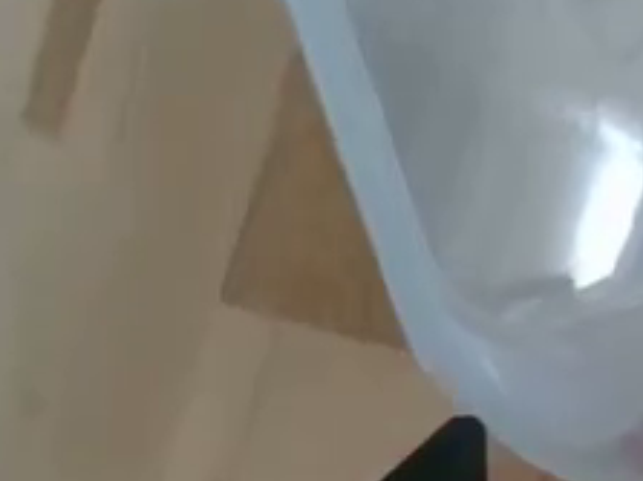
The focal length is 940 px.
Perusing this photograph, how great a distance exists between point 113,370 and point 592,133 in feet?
0.43

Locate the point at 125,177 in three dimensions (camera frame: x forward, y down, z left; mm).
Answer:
(232, -15, 45)

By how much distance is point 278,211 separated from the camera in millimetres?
234

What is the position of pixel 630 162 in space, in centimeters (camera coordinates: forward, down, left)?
(23.6, -2.1, -8.1)

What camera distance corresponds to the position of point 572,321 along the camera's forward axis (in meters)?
0.23

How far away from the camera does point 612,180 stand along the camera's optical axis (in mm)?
235

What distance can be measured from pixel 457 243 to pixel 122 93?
0.09 m

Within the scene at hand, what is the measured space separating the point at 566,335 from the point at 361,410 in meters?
0.06

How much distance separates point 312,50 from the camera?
0.771ft

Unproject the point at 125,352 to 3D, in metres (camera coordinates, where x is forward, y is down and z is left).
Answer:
(0.231, 0.027, 0.045)

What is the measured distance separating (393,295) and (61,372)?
8.1 centimetres

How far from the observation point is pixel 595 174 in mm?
235

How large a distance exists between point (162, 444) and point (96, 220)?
0.06 m

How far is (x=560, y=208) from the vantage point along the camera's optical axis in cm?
23.4

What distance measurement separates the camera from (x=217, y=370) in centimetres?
23.1

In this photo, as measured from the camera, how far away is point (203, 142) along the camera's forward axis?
0.23 m

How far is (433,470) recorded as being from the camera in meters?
0.09

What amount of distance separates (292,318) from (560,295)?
0.07 meters
